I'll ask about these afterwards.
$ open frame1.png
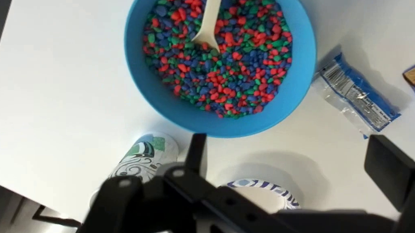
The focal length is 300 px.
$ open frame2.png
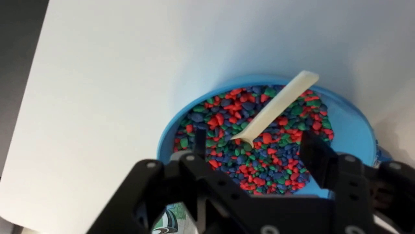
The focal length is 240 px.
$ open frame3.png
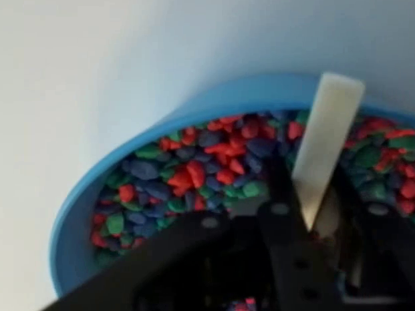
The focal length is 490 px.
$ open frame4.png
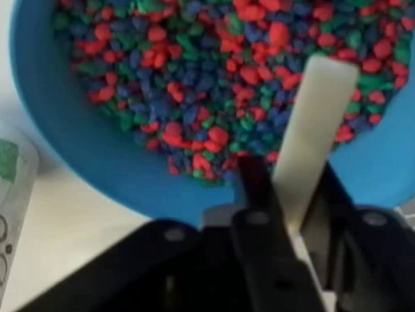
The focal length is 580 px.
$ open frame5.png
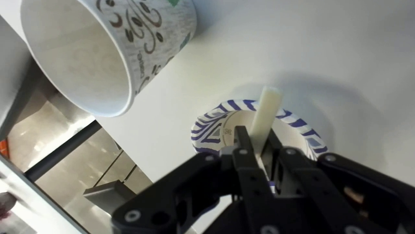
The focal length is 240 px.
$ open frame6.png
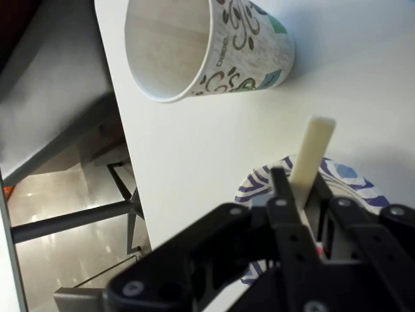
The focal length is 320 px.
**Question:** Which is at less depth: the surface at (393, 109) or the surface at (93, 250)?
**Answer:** The surface at (393, 109) is the nearer one.

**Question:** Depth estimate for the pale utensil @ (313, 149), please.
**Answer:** Estimated at 14.1 centimetres.

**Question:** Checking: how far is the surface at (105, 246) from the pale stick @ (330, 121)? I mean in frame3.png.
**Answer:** Roughly 11.5 centimetres.

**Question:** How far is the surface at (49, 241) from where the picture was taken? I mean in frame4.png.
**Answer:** The surface at (49, 241) sits about 43.1 centimetres away.

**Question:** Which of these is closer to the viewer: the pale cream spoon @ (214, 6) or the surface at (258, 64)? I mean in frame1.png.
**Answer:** The nearer one is the pale cream spoon @ (214, 6).

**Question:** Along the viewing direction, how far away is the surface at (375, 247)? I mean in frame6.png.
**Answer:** 9.0 centimetres, roughly.

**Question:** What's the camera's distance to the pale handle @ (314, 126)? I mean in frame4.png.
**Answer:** Roughly 14.0 centimetres.

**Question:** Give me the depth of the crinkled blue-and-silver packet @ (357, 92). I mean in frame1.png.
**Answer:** Approximately 31.6 centimetres.

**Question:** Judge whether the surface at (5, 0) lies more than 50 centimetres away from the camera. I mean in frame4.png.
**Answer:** no

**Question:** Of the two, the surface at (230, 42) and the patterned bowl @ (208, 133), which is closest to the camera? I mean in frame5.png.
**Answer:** That's the surface at (230, 42).

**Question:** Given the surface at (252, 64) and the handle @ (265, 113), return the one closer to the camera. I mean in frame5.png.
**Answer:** The handle @ (265, 113) is in front.

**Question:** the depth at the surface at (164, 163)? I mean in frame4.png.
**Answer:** 28.9 centimetres.

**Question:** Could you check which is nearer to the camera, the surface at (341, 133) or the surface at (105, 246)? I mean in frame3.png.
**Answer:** I'd say the surface at (341, 133).

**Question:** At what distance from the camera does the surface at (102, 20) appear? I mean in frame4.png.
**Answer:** I'd say 22.5 centimetres.

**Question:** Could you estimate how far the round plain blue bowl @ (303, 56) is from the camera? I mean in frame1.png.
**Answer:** Close to 27.2 centimetres.

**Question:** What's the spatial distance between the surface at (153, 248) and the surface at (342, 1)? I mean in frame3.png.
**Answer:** About 12.3 centimetres apart.

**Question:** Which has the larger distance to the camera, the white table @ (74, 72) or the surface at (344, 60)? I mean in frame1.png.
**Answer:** Looks like the white table @ (74, 72).

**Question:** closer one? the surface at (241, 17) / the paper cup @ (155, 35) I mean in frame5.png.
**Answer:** Going with the paper cup @ (155, 35).

